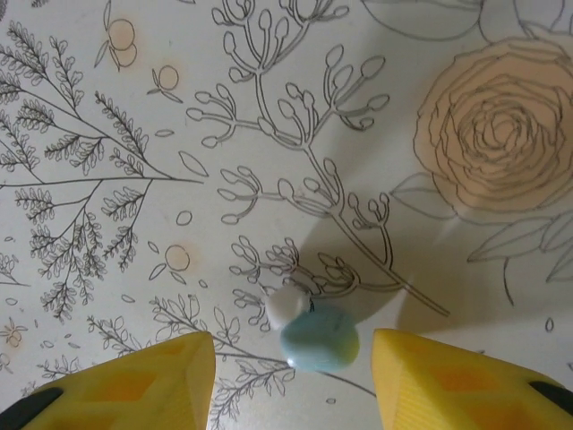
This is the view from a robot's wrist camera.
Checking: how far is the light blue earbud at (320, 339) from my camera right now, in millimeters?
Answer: The depth of the light blue earbud at (320, 339) is 93mm.
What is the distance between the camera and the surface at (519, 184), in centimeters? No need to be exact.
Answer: From the lens, the surface at (519, 184) is about 8cm away.
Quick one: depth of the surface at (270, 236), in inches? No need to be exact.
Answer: Measured from the camera, the surface at (270, 236) is 4in away.
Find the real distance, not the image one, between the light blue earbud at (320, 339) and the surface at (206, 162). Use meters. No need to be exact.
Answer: The distance separating the light blue earbud at (320, 339) and the surface at (206, 162) is roughly 0.06m.
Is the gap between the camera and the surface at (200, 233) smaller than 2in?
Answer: No
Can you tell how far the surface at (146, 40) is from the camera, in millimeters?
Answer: In this image, the depth of the surface at (146, 40) is roughly 101mm.
